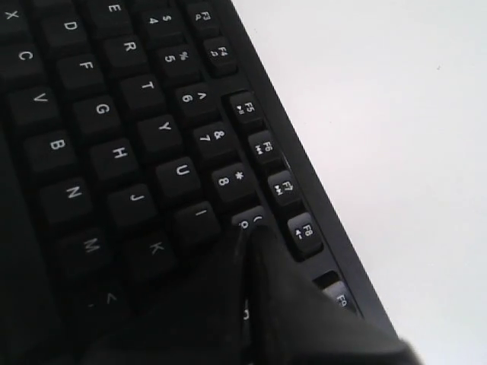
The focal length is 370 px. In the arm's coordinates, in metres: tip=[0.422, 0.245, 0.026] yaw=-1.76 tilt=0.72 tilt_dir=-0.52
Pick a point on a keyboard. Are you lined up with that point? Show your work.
Keyboard: pixel (149, 140)
Going straight down, the gripper lands at: (232, 274)
Error right in the picture ~ -0.034 m
Error up in the picture ~ 0.049 m
Picture right, in the arm's axes = (cos(yaw), sin(yaw)) = (cos(-1.76), sin(-1.76)) = (-0.188, -0.982)
Picture up, in the arm's axes = (-sin(yaw), cos(yaw)) = (0.982, -0.188)
Move = error right * picture right + error up * picture up = -0.034 * (-0.188, -0.982) + 0.049 * (0.982, -0.188) = (0.055, 0.024) m
New position = tip + move = (0.422, 0.245) + (0.055, 0.024) = (0.477, 0.269) m
Length of the move = sqrt(0.055**2 + 0.024**2) = 0.060 m
Lined up (within 0.02 m)? 0.060 >= 0.02, so no
